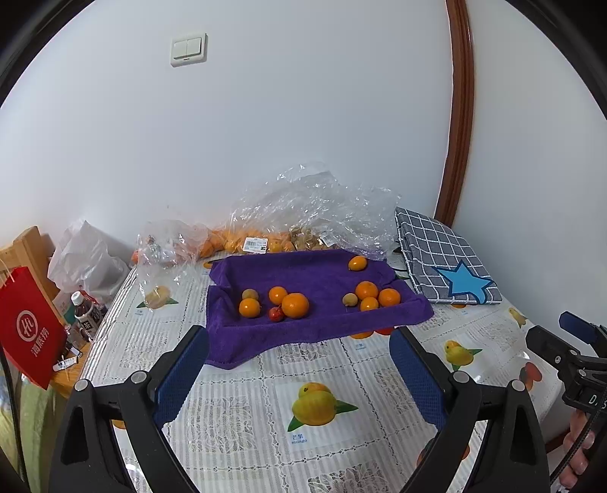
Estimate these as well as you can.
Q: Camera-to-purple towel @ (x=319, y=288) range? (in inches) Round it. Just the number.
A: 17
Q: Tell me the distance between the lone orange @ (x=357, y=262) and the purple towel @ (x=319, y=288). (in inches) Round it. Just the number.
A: 4
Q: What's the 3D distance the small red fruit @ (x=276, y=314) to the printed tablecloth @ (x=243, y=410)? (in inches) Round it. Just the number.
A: 6
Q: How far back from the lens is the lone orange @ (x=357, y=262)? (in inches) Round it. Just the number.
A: 19
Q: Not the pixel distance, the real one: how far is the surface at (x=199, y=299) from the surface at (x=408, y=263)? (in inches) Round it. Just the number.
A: 18
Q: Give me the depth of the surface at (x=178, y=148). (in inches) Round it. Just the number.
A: 19
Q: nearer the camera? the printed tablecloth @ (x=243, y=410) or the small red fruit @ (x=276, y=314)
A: printed tablecloth
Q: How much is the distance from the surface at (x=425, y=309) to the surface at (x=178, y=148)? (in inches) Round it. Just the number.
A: 26
